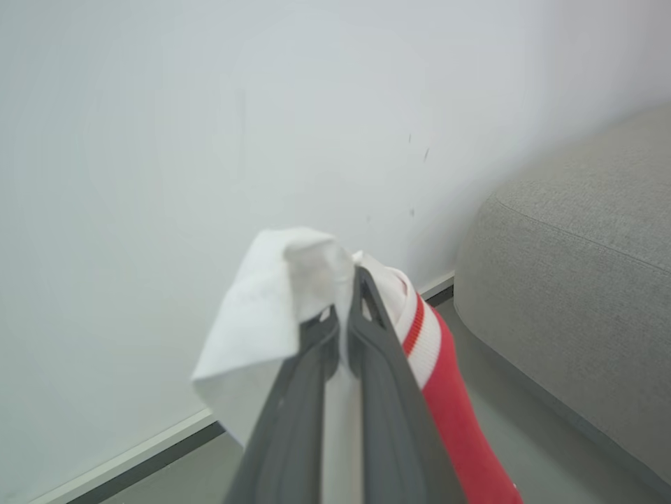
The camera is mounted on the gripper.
<question>quick check: point (10, 42) or point (118, 467) closer to cam?</question>
<answer>point (10, 42)</answer>
<question>Does point (77, 47) lie farther from the camera than point (23, 341)?</question>
<answer>No</answer>
<question>is point (169, 25) behind point (481, 54) depth-wise</question>
<answer>No</answer>
<question>distance camera the wall at (102, 141)
(in inches) Leave out the unit.</question>
<answer>12.9</answer>
<question>depth from camera for point (488, 245)
(in inches) Leave out the unit.</question>
<answer>17.8</answer>
<question>The wall at (102, 141) is how far from point (169, 25) (inches)? Leave out the unit.</question>
<answer>5.0</answer>
